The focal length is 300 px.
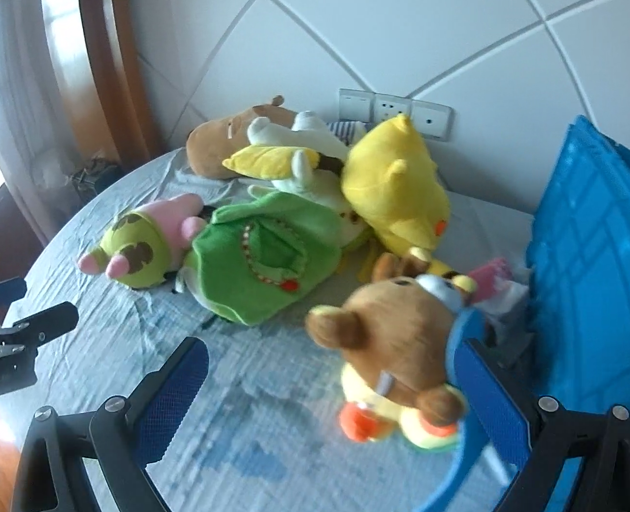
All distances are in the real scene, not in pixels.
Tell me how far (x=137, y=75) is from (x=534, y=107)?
1042 millimetres

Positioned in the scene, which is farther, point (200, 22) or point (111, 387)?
point (200, 22)

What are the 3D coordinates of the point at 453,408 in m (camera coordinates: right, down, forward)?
(0.101, 0.114, 0.183)

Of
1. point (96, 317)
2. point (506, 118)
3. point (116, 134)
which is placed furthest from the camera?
point (116, 134)

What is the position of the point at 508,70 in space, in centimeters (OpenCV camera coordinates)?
(38.1, -37.4, 42.0)

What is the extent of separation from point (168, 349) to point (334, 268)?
11.29 inches

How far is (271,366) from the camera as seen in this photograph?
15.07 inches

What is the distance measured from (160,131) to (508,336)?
1116mm

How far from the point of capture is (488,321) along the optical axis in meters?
0.337

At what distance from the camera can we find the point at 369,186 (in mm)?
346

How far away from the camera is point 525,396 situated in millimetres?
65

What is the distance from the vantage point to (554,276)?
268 mm

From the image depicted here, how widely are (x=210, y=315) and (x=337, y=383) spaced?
0.712 feet

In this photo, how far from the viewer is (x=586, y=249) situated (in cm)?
20.4

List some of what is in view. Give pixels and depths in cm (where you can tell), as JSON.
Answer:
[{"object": "blue crate", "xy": [605, 285]}, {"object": "yellow plush", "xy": [401, 188], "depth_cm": 33.7}, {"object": "blue strap", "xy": [455, 470]}, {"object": "brown capybara plush", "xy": [222, 140], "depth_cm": 57.4}, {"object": "green-dressed plush", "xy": [266, 256], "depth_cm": 39.6}, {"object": "brown bear plush", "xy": [396, 339], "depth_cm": 20.9}]

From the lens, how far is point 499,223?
1.753ft

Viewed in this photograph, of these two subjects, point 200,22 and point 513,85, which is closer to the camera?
point 513,85

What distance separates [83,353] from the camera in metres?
0.385
